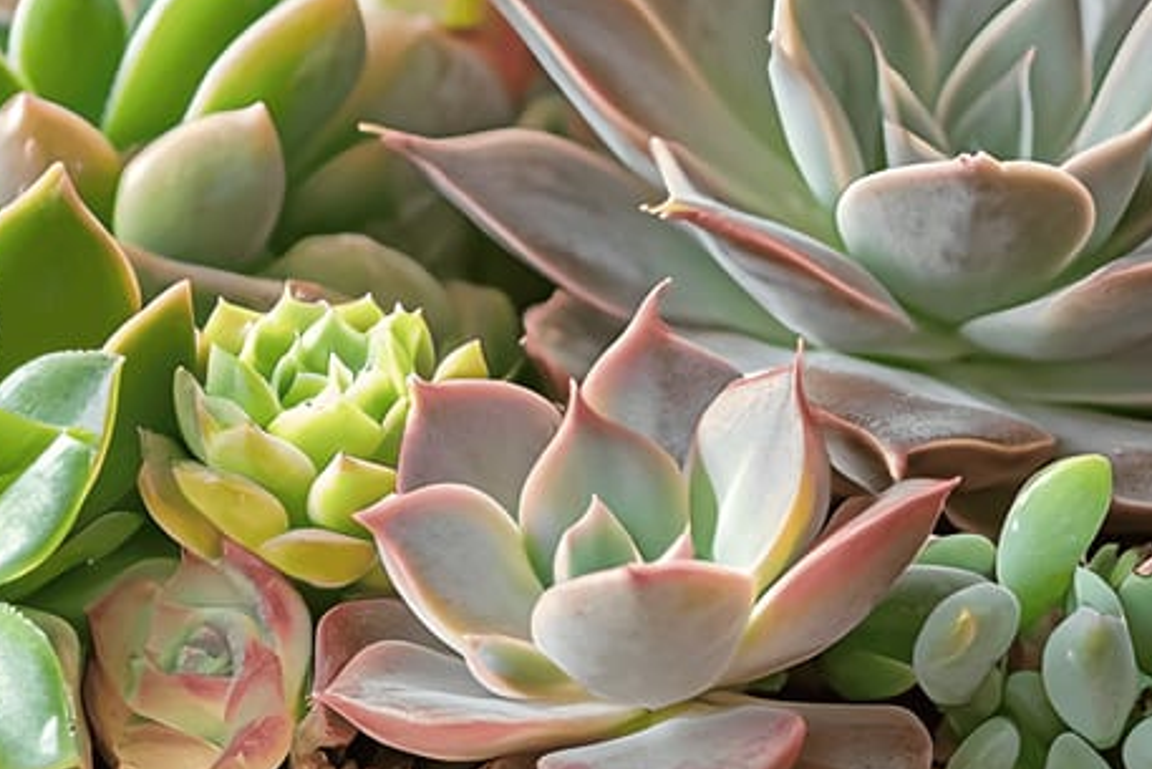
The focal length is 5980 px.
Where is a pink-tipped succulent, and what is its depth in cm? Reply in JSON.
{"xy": [636, 596], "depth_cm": 78.7}
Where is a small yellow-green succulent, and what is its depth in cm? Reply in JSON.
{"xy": [291, 434], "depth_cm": 83.3}
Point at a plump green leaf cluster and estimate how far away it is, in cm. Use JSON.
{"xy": [200, 74], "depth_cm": 91.2}
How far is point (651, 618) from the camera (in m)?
0.789
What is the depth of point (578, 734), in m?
0.808
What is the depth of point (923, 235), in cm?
84.2
